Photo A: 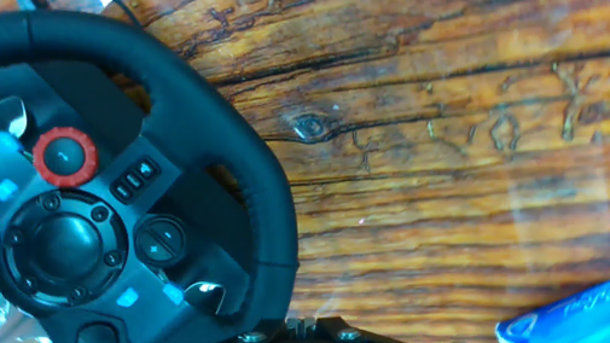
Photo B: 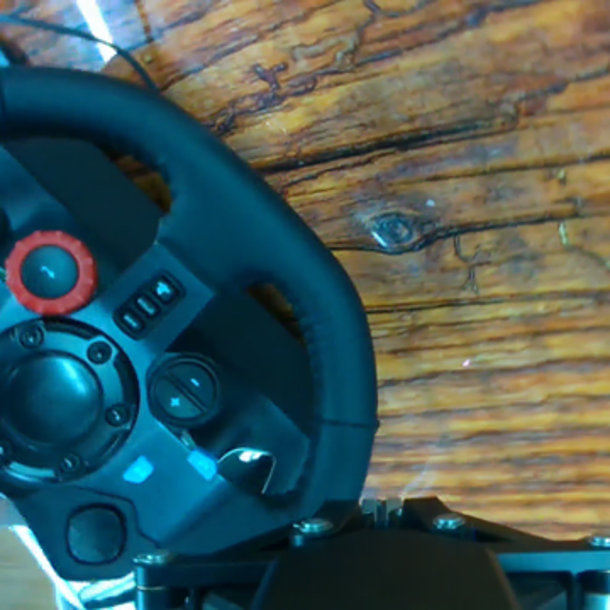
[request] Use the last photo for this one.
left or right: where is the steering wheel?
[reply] Left.
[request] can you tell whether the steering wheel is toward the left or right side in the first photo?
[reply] Left.
